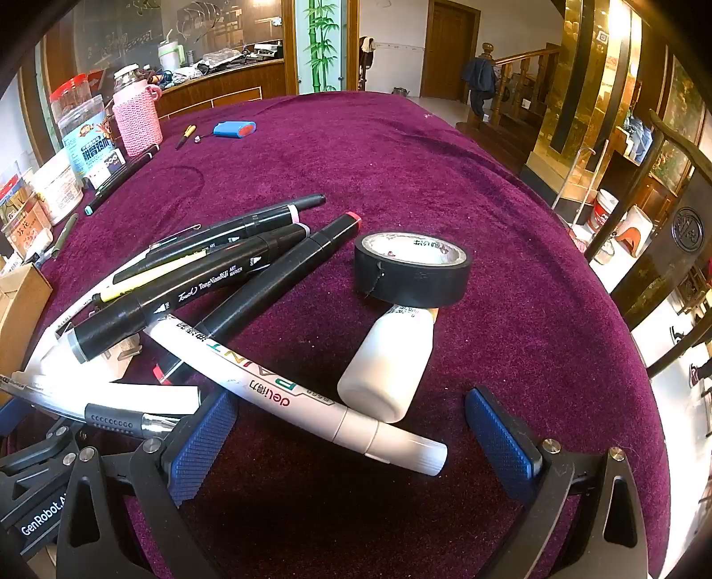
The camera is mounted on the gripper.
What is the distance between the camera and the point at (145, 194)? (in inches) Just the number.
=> 9.0
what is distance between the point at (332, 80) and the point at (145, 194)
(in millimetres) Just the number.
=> 1152
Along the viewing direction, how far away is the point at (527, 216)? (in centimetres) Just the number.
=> 18.7
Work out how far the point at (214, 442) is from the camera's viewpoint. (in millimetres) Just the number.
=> 81
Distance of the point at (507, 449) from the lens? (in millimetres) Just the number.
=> 69
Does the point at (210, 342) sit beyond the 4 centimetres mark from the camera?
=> Yes
